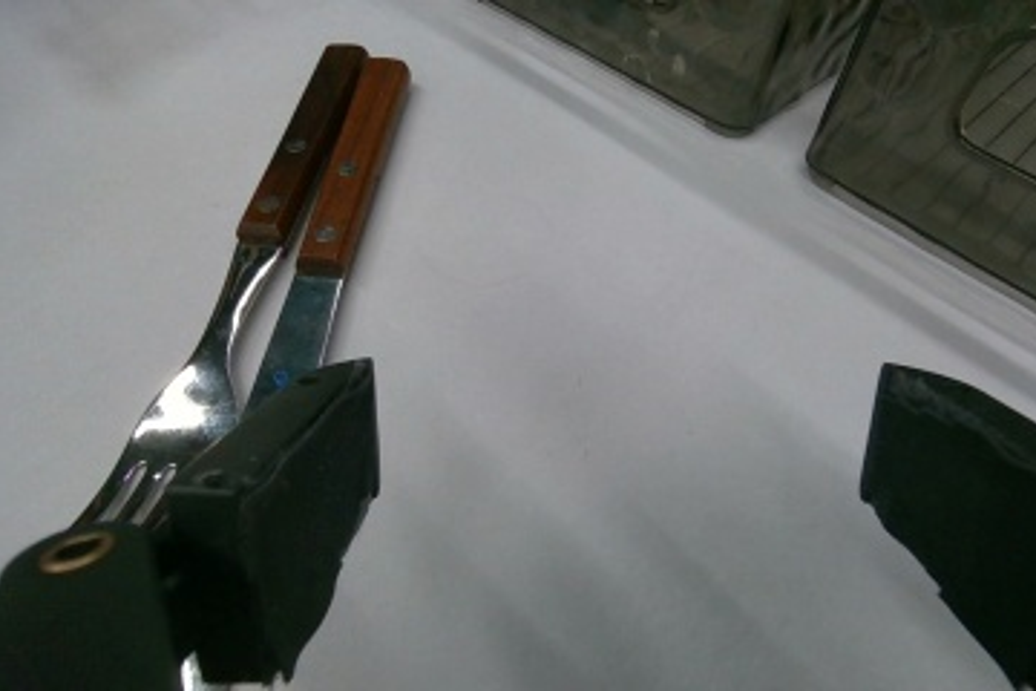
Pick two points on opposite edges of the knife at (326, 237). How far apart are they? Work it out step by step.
Actual size ≈ 1.4 cm
Endpoints: (307, 231), (356, 248)
Size in the image = √((356 - 307)² + (248 - 231)²) = 52 px
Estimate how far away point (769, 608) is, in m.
0.123
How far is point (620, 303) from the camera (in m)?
0.169
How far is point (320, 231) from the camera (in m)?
0.167
